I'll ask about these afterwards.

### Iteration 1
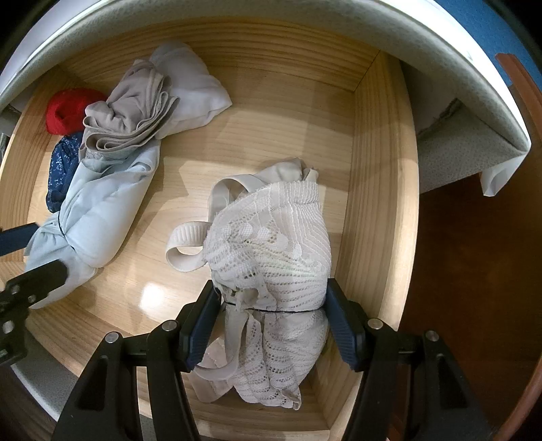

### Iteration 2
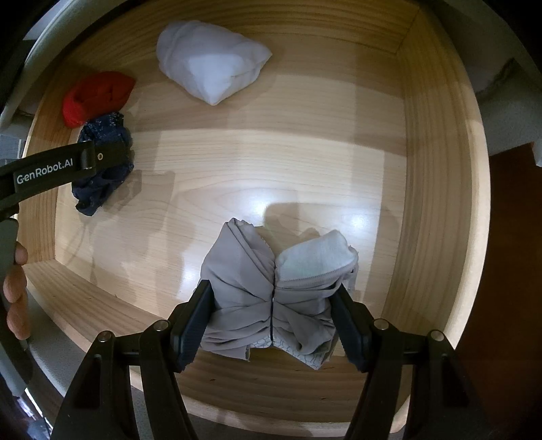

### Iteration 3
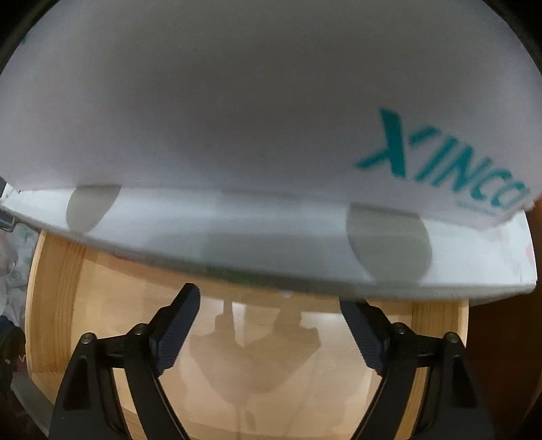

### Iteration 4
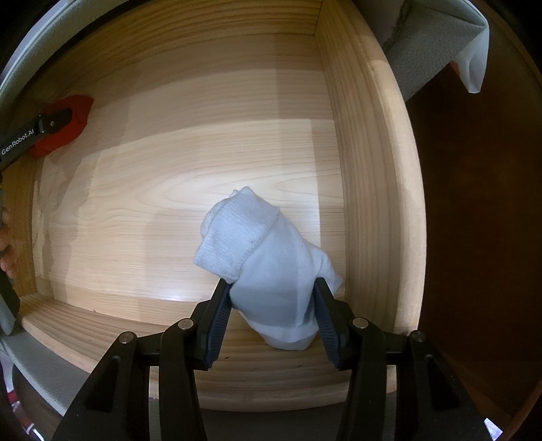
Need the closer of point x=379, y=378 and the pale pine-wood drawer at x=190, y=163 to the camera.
point x=379, y=378
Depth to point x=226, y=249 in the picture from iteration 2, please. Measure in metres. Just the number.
0.095
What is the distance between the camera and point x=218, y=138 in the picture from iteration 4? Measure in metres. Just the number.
0.159
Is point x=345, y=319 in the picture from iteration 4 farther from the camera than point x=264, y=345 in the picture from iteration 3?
no
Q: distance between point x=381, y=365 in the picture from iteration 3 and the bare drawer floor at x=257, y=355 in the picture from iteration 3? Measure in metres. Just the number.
0.131
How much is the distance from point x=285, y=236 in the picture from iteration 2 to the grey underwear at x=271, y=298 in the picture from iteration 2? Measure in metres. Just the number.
0.055
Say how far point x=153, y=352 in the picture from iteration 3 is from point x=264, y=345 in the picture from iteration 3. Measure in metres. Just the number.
0.125
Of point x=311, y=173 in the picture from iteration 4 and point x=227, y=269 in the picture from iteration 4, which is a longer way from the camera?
point x=311, y=173 in the picture from iteration 4
